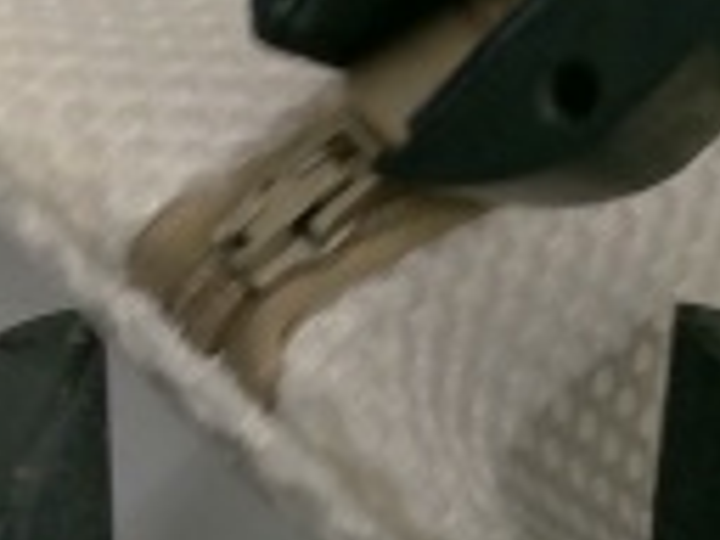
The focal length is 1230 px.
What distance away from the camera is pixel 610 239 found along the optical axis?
12.2cm

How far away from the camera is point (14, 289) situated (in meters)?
0.146

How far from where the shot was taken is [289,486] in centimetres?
9.2

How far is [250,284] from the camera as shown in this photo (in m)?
0.091

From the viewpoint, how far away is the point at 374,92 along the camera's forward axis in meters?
0.083

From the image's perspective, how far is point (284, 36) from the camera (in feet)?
0.251

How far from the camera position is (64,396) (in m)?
0.083

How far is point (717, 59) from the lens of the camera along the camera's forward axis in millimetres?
67
